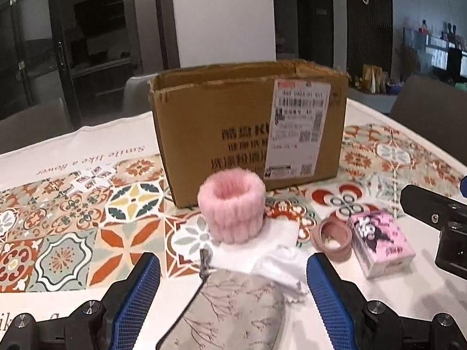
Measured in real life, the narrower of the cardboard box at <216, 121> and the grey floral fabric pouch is the grey floral fabric pouch.
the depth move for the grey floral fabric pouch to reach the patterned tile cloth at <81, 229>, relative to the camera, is farther
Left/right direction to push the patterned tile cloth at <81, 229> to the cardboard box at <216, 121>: right.
